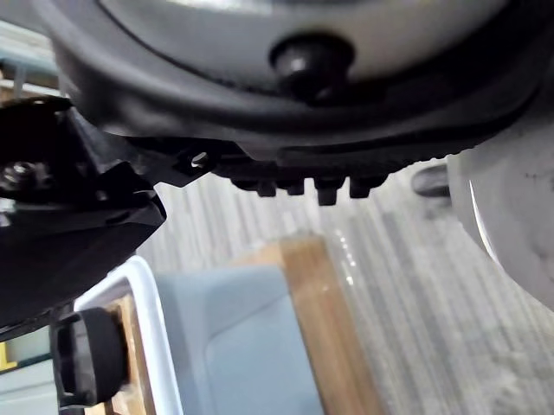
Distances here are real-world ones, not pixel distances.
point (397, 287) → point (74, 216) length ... 70.3 centimeters
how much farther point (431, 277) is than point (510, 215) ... 48.0 centimeters
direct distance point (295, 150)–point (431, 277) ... 67.3 centimeters
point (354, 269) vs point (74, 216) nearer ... point (74, 216)
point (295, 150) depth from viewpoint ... 6.5 centimeters
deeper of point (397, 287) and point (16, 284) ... point (397, 287)
